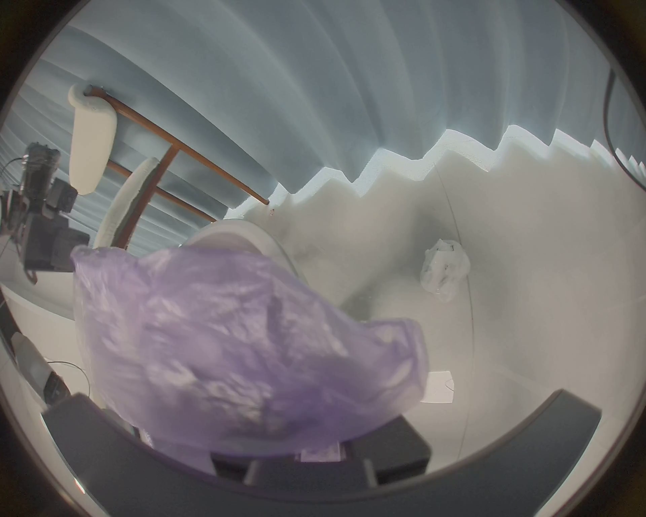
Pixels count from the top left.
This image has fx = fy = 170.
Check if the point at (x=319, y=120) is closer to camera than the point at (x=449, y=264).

No

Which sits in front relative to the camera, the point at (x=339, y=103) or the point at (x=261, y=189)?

point at (x=339, y=103)

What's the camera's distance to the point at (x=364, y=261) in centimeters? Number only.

38.1

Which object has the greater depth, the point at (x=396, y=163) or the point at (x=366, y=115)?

point at (x=396, y=163)

